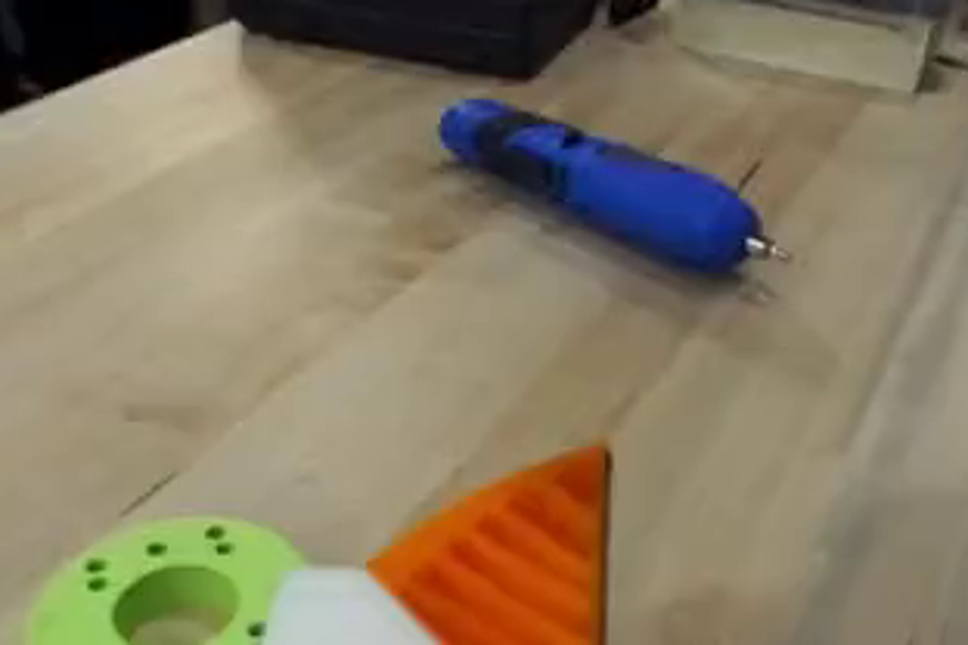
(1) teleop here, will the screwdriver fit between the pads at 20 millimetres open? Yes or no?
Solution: No.
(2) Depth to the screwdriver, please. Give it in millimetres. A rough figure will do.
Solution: 572
